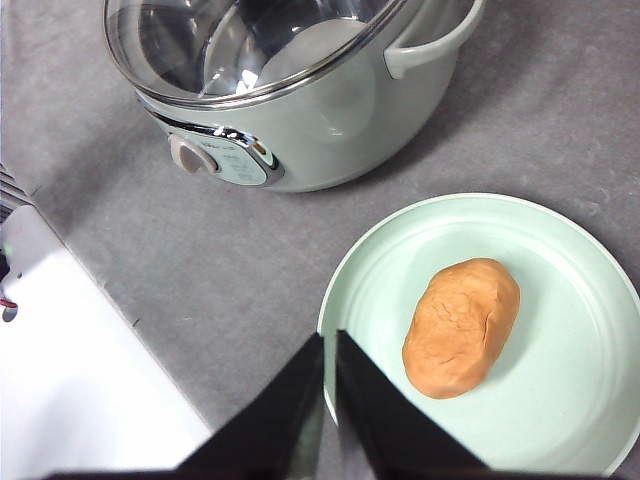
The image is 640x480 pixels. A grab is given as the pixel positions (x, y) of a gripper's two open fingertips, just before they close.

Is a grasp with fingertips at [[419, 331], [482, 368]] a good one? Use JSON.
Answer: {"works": false, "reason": "too_narrow"}

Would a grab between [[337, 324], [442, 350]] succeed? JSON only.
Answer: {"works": false, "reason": "finger_hits_object"}

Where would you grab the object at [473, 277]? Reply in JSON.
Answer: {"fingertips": [[404, 304], [523, 355]]}

